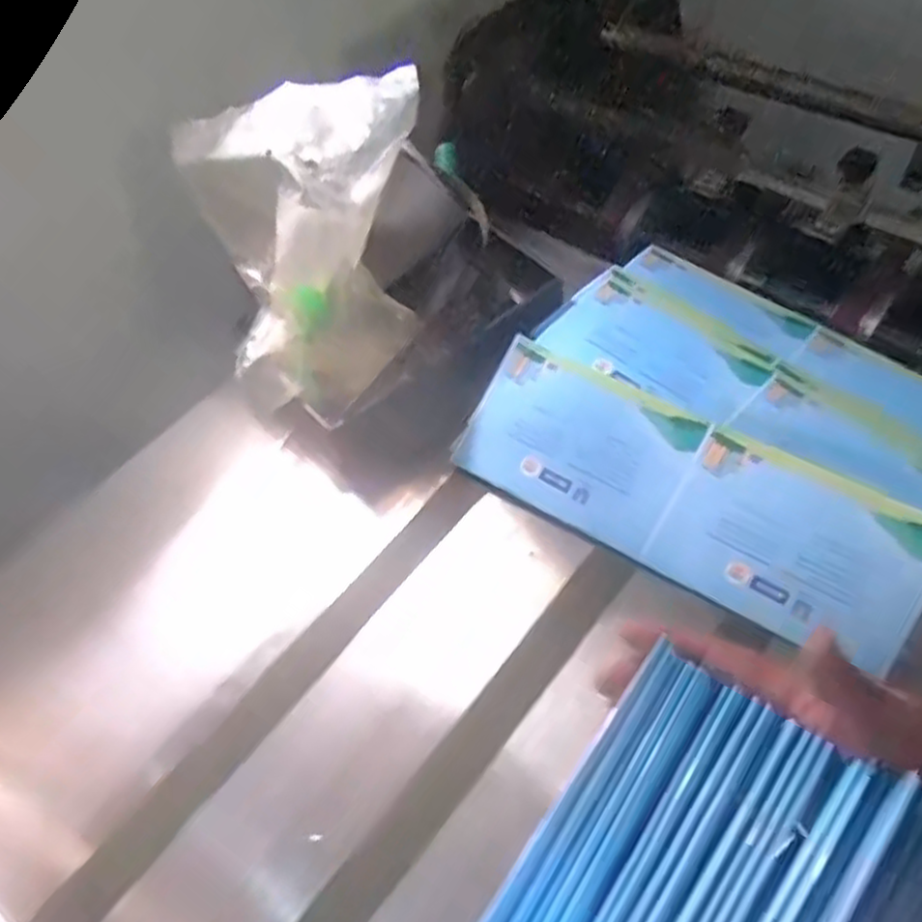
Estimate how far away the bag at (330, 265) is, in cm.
58.1
